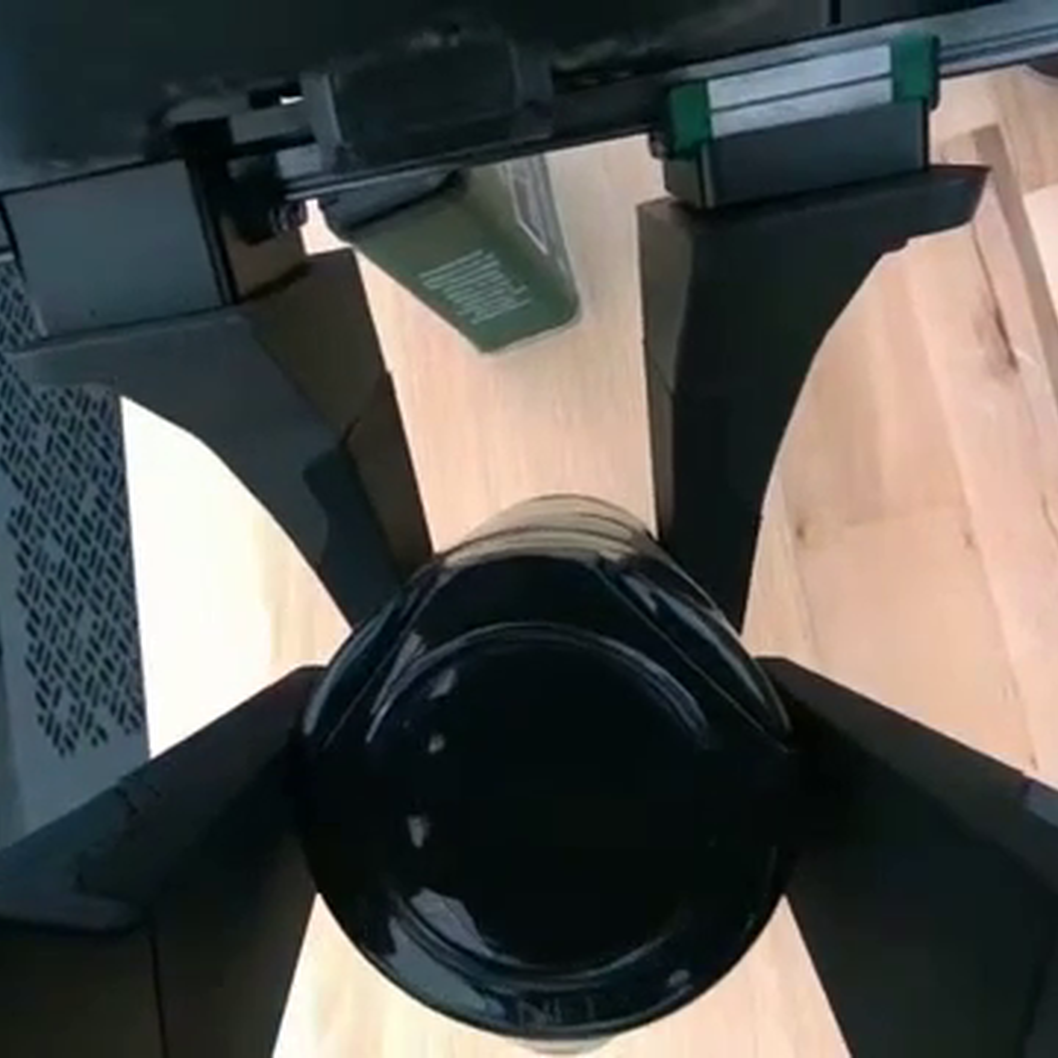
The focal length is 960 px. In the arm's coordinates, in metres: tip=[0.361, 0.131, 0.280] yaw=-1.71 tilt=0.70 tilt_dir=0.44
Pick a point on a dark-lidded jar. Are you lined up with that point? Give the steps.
Dark-lidded jar: at (548, 762)
Where the gripper would land if lowered vertically: (553, 704)
Error right in the picture ≈ 0.009 m
Error up in the picture ≈ -0.006 m
Picture right, in the arm's axes = (cos(yaw), sin(yaw)) = (cos(-1.71), sin(-1.71)) = (-0.139, -0.990)
Picture up, in the arm's axes = (-sin(yaw), cos(yaw)) = (0.990, -0.139)
Move = error right × picture right + error up × picture up = 0.009 × (-0.139, -0.990) + (-0.006) × (0.990, -0.139) = (-0.007, -0.008) m
Goal = tip + move = (0.361, 0.131) + (-0.007, -0.008) = (0.354, 0.123) m
Distance to move = √((-0.007)² + (-0.008)²) = 0.011 m
Lined up (within 0.02 m)? 0.011 < 0.02, so yes
